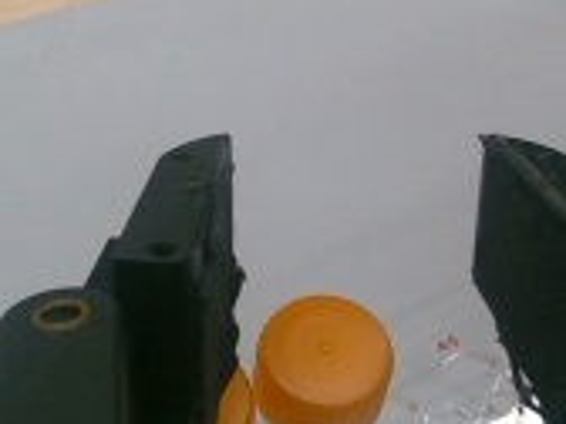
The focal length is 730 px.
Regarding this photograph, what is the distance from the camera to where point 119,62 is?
362 millimetres

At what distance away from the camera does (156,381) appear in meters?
0.08

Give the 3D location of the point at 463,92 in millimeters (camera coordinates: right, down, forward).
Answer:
(89, -59, 359)

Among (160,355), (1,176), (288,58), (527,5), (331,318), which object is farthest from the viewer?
(527,5)

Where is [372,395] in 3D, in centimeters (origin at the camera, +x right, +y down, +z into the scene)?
(1.3, 2.7, 10.8)

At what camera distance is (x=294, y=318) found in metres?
0.11

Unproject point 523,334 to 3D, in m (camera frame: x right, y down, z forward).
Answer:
(0.031, 0.016, 0.095)

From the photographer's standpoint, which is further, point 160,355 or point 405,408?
point 405,408

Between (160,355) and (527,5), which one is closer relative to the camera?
(160,355)

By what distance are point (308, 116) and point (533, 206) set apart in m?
0.25

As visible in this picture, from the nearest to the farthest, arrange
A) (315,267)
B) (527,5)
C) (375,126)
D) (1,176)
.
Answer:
(315,267) < (1,176) < (375,126) < (527,5)

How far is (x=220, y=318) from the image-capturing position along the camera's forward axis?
0.09 metres

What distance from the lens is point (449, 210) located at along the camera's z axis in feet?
0.99

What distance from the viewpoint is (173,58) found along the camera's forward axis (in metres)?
0.37

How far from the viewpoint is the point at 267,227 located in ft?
0.95

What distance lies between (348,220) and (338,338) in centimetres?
18.6

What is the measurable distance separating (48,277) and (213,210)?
0.20m

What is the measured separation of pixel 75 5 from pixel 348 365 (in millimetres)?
339

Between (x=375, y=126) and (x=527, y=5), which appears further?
(x=527, y=5)

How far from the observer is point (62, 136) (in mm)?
322

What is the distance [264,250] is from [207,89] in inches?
4.10

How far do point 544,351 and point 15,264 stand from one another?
0.23 metres

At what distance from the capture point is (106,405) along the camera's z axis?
6.0cm
